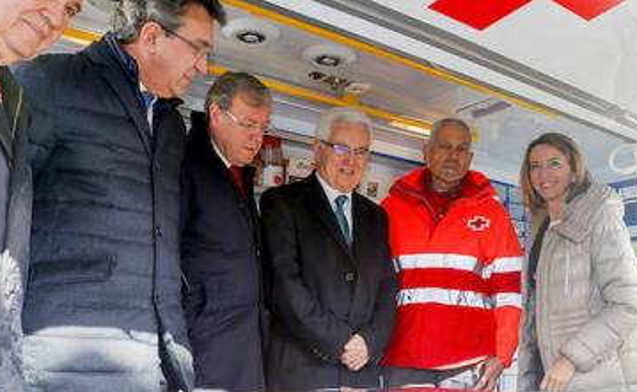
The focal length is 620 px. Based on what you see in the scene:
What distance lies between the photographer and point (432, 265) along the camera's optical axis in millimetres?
2557

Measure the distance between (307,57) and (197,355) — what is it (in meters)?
1.23

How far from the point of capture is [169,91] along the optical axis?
1.74 m

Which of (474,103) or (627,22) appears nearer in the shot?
(627,22)

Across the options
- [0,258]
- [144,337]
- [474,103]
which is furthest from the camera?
[474,103]

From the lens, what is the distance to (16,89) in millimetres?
1350

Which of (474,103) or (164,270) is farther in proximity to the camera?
(474,103)

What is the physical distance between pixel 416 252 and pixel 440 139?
0.53 m

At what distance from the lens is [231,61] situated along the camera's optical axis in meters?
2.47

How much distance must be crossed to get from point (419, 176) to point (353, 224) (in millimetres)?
477

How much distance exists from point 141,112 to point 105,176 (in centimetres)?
22

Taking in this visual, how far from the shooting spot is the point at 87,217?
4.59 ft

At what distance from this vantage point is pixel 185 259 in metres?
1.87

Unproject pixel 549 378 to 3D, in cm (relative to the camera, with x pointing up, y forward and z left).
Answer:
(-61, 212, -76)

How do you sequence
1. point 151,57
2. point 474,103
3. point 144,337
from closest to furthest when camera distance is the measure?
point 144,337
point 151,57
point 474,103

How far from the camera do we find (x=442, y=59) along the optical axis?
5.03 feet

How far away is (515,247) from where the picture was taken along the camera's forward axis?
2.62 metres

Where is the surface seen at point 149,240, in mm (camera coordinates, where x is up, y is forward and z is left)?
(-107, 1475, 407)

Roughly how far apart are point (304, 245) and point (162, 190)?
0.79 m

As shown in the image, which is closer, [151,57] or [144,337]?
[144,337]

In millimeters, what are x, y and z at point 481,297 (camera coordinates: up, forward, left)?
(-407, 2556, -651)

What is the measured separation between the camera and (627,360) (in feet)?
6.92

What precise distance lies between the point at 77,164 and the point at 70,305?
33 cm
